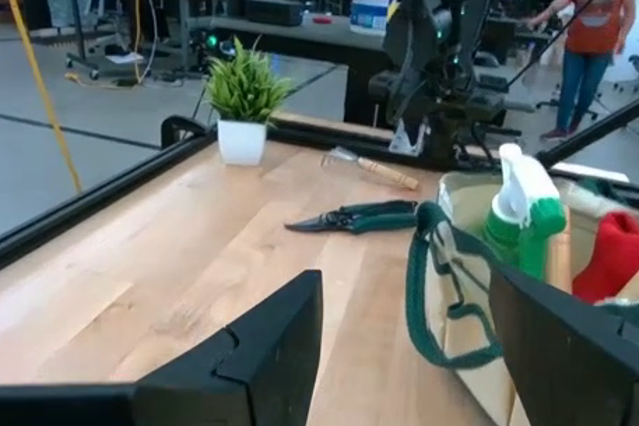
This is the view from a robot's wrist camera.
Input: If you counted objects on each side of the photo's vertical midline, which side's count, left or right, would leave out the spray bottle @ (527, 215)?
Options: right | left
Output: left
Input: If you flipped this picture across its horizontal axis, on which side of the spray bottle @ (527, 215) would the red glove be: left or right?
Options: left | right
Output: right
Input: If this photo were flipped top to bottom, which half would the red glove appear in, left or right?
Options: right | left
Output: right
